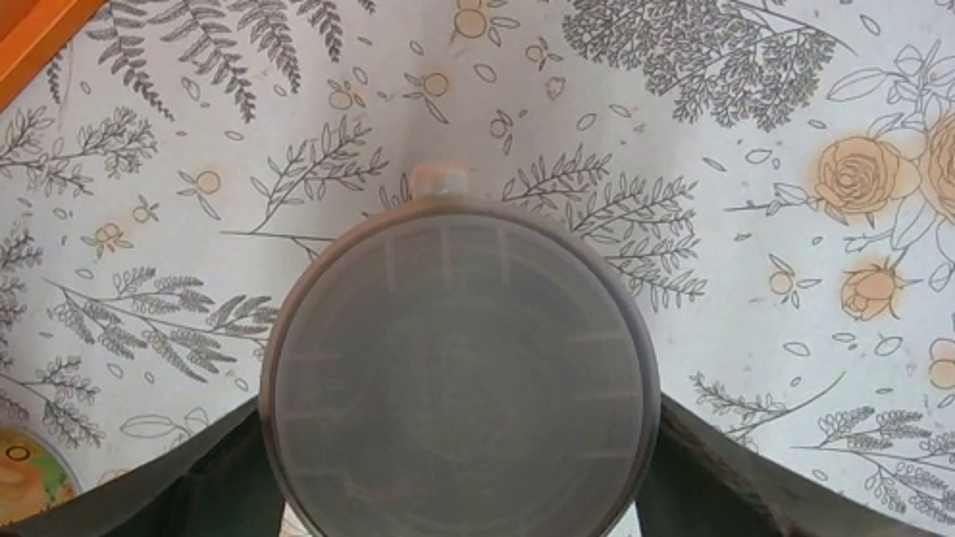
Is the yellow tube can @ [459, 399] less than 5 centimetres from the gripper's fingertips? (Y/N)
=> Y
